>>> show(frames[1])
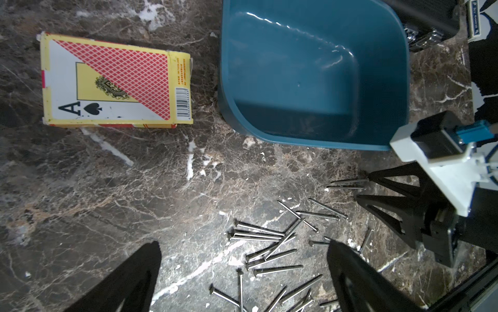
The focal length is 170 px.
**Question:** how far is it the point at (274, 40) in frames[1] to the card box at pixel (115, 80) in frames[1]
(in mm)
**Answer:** 183

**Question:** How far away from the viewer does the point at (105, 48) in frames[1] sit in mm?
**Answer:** 146

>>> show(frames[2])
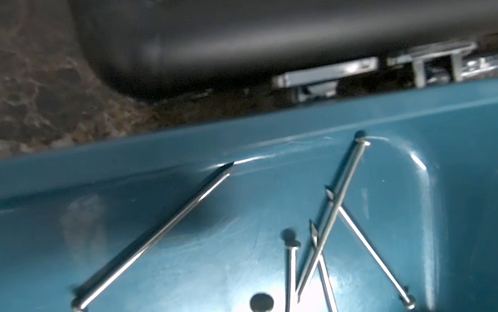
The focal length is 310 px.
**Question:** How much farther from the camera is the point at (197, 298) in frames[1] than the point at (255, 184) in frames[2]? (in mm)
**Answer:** 58

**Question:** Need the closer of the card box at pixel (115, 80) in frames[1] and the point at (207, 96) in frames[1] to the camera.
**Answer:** card box at pixel (115, 80) in frames[1]

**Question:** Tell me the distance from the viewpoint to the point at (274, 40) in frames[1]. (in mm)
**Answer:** 224

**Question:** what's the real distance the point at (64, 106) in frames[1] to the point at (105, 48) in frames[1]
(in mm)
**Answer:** 55

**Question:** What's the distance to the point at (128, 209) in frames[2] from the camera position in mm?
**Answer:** 117

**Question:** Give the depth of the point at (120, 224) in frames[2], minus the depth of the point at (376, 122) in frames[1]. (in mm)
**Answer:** -132

